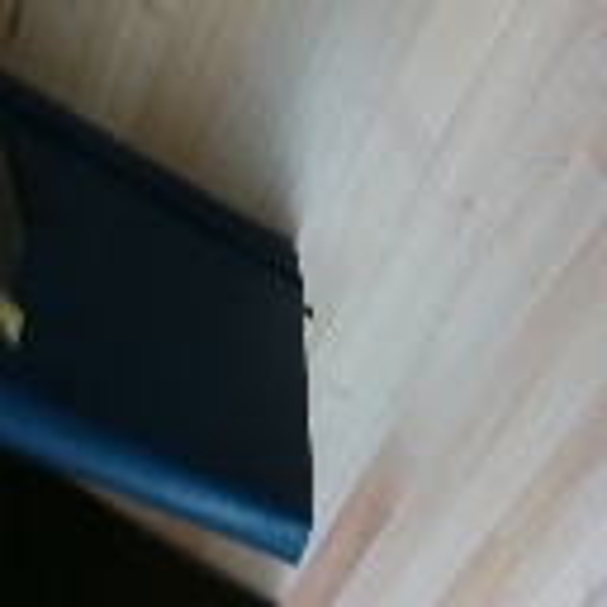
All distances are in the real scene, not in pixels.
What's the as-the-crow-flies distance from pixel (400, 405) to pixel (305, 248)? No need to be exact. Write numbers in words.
Ninety-nine millimetres.
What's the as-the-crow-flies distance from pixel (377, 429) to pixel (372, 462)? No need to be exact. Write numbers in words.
Nineteen millimetres.
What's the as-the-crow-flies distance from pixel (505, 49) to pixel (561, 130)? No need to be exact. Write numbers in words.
Forty-six millimetres.
